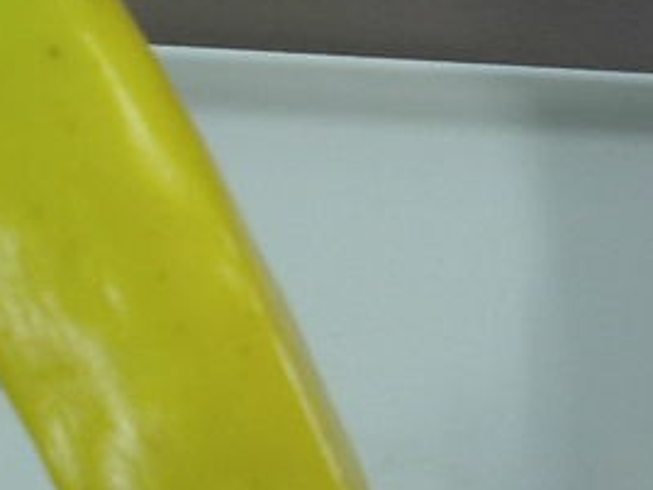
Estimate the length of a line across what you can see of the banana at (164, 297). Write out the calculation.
Physical size ≈ 3.6 cm
Opposite edges: (0, 380), (257, 251)
Apparent size = √((257 − 0)² + (380 − 251)²) = 288 px
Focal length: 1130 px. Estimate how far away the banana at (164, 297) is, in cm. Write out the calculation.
Depth = focal length × physical size ÷ apparent size = 1130 × 3.6 ÷ 288 = 14.1 cm
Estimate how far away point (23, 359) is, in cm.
14.1
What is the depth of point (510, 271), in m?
0.272
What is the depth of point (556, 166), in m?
0.276
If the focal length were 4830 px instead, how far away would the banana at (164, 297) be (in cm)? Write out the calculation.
Depth = focal length × physical size ÷ apparent size = 4830 × 3.6 ÷ 288 = 60.4 cm
